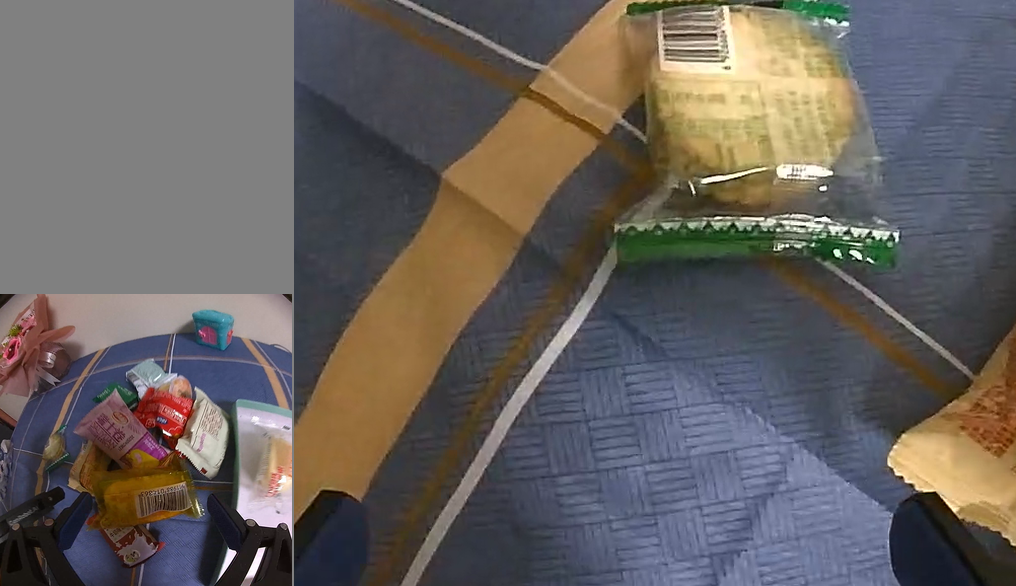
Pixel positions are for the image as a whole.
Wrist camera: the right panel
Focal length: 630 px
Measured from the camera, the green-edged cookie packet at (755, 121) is fourteen centimetres away.
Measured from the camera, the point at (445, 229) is fourteen centimetres away.
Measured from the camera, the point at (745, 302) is fourteen centimetres away.
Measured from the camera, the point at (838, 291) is fifteen centimetres away.
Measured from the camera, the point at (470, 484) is thirteen centimetres away.
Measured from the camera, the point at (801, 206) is fourteen centimetres away.
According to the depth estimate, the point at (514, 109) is fifteen centimetres from the camera.
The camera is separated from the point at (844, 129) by fourteen centimetres.
